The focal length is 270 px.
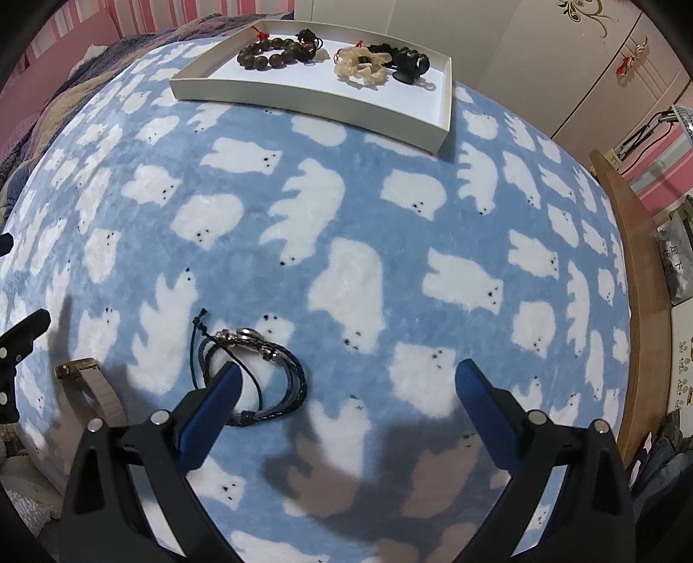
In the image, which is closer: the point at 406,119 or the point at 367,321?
the point at 367,321

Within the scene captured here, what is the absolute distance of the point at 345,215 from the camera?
20.2 centimetres

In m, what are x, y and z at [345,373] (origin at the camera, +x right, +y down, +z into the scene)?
(-0.001, 0.058, 0.168)

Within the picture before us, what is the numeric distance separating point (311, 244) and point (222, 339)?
9.1 centimetres

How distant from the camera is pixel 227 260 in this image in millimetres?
179

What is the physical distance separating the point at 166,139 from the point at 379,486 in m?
0.37

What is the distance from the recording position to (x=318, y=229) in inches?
7.71

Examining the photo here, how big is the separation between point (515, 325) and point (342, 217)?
17.1 centimetres

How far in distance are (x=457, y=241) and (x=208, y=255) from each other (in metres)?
0.20

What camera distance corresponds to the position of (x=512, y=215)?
0.23 m

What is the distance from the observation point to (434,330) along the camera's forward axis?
0.604 ft

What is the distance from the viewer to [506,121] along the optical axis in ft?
0.94

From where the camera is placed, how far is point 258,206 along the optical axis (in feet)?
0.64

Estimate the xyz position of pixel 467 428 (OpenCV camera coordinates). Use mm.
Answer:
(91, 109, 164)

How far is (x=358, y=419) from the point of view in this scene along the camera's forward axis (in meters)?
0.16

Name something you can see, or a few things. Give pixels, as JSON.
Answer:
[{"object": "black cord bracelet", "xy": [256, 373]}]
